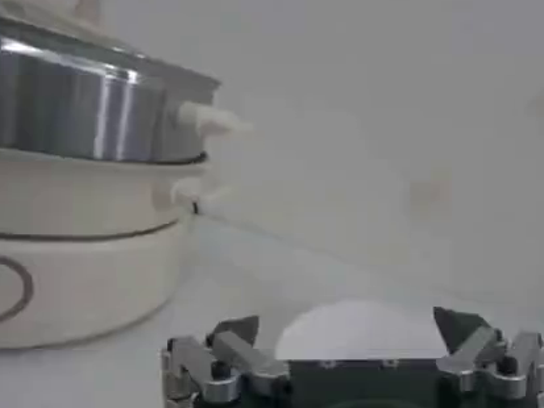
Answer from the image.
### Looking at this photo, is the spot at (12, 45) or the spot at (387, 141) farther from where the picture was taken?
The spot at (387, 141).

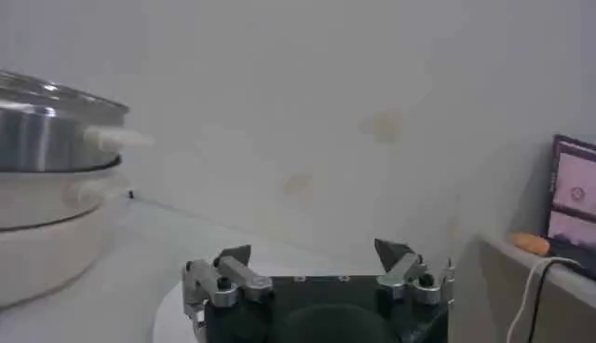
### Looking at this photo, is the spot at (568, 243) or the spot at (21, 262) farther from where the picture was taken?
The spot at (568, 243).

